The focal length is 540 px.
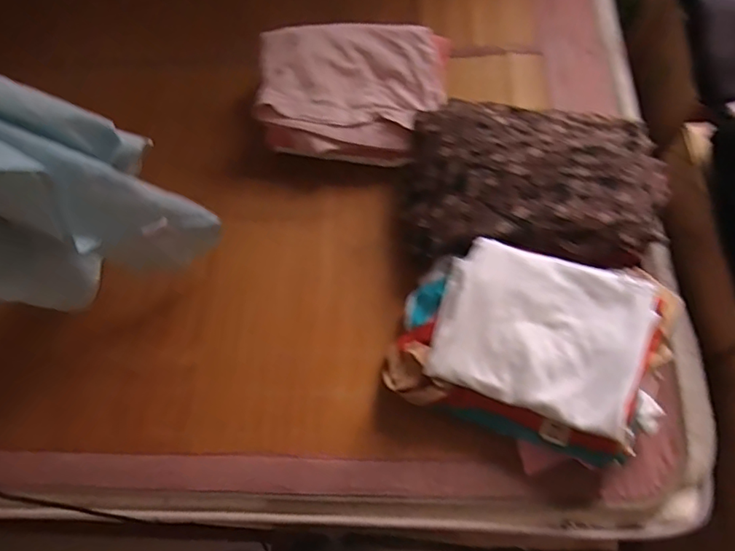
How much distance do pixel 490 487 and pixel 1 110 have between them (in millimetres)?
664

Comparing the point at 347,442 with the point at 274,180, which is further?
the point at 274,180

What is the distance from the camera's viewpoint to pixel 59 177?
562mm

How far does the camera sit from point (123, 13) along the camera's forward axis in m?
1.484

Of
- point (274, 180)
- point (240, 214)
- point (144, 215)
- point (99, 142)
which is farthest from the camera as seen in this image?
point (274, 180)

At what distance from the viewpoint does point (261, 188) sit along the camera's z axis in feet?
2.917

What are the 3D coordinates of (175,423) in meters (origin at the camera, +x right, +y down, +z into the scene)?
(-0.248, 0.191, 0.696)

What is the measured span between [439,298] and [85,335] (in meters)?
0.487

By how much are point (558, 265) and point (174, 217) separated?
0.477 m

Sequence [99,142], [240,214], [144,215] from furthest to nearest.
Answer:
[240,214] > [144,215] > [99,142]

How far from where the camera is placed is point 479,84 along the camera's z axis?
0.901m

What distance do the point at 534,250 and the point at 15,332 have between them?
0.720 m

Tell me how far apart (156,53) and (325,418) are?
1.217 m

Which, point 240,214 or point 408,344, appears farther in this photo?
point 240,214

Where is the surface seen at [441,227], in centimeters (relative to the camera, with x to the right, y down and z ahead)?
(9.7, -6.3, 70.8)

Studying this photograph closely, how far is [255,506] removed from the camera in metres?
0.670

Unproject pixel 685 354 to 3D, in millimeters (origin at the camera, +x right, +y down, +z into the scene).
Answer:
(407, 101, 688)

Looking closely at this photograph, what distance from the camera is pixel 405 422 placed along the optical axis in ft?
2.250

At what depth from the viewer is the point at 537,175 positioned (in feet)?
2.303

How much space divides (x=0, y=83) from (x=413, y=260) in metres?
0.503

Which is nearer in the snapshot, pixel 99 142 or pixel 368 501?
pixel 99 142

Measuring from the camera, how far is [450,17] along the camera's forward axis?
997mm

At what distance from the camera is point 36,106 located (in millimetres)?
532
